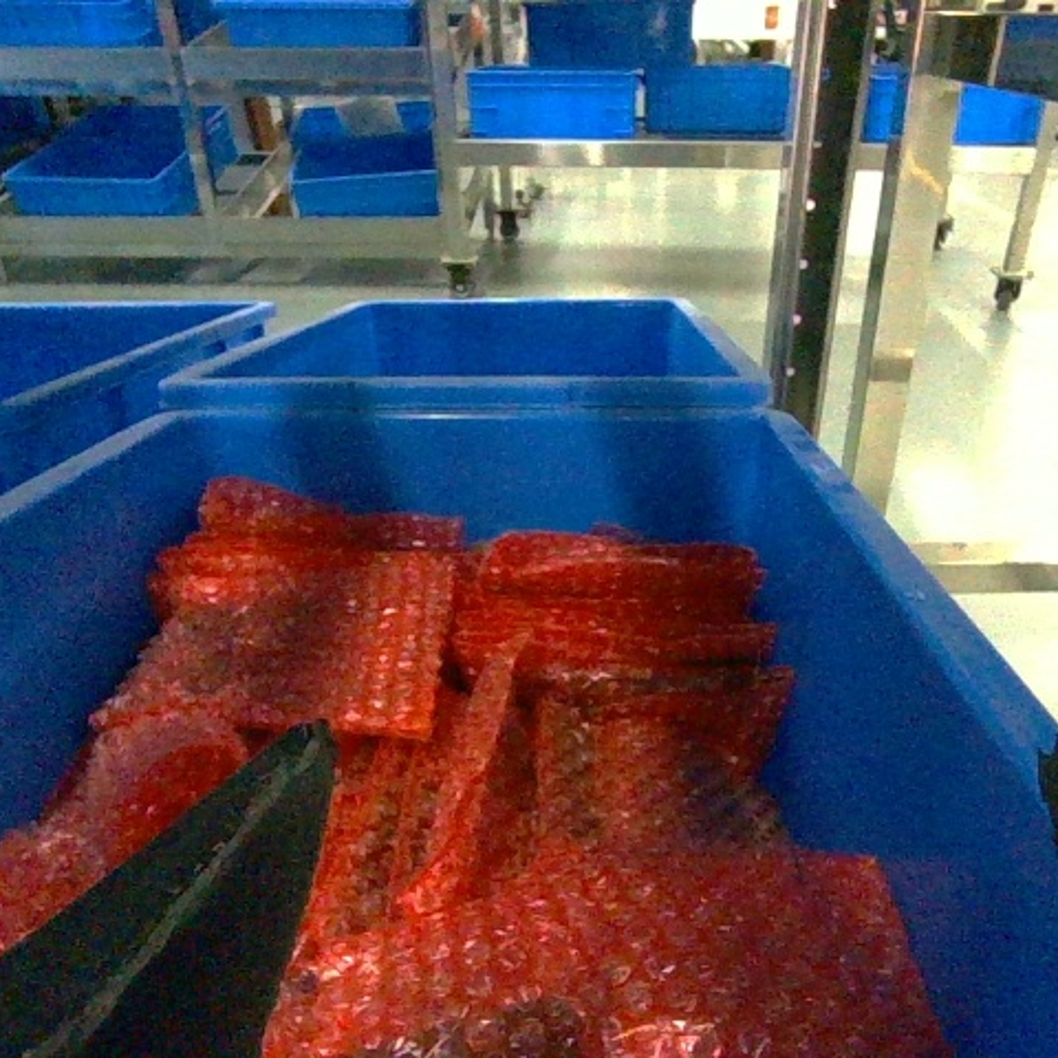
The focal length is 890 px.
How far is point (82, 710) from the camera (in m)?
0.363
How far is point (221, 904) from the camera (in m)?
0.074
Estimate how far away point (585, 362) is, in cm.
93.5
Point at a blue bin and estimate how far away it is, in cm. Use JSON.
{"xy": [380, 353], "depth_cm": 92.2}
